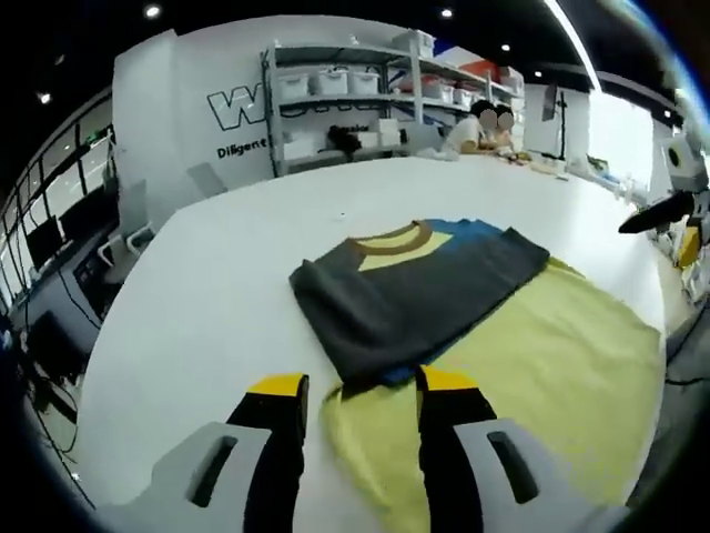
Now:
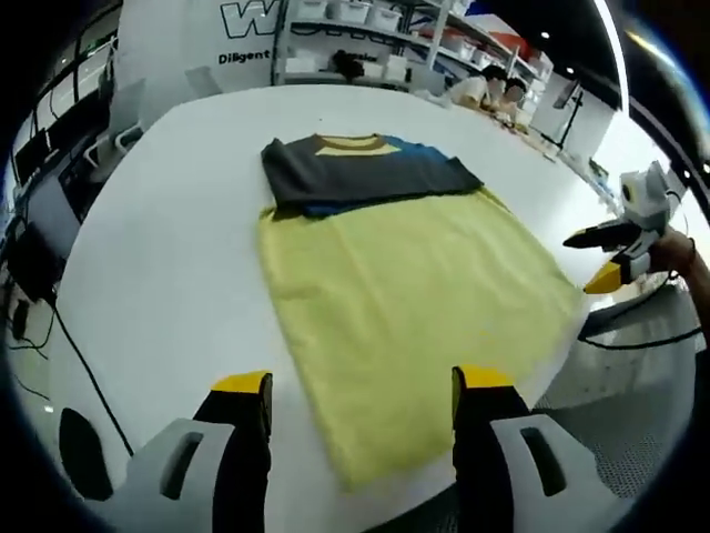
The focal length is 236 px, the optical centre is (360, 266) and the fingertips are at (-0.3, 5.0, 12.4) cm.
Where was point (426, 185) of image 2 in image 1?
[503, 281]
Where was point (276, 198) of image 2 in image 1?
[337, 366]
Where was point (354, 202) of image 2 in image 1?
[438, 347]
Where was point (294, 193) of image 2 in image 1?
[358, 353]
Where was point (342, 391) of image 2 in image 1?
out of view
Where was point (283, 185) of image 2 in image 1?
[339, 341]
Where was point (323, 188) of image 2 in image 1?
[391, 333]
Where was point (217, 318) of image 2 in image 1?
out of view
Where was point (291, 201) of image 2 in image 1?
[360, 372]
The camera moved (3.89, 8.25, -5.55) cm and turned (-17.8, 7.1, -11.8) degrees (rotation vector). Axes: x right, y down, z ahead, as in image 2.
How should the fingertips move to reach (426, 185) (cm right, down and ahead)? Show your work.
In image 1: (503, 281)
Lens distortion: too large to triangulate
Depth by eye ≈ 30.0 cm
Right of the camera ≈ 9.0 cm
Down from the camera ≈ -10.9 cm
Offset = (right, down, depth) − fingertips = (9.0, -10.9, 30.0) − (-0.3, 5.0, 12.4) = (9.3, -15.9, 17.6) cm
Between the fingers? no
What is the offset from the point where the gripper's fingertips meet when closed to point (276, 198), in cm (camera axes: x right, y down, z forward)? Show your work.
In image 1: (337, 366)
Lens distortion: too large to triangulate
Depth by eye ≈ 22.0 cm
Right of the camera ≈ -8.4 cm
Down from the camera ≈ -6.8 cm
Offset = (right, down, depth) − fingertips = (-8.4, -6.8, 22.0) − (-0.3, 5.0, 12.4) = (-8.1, -11.8, 9.6) cm
Between the fingers? no
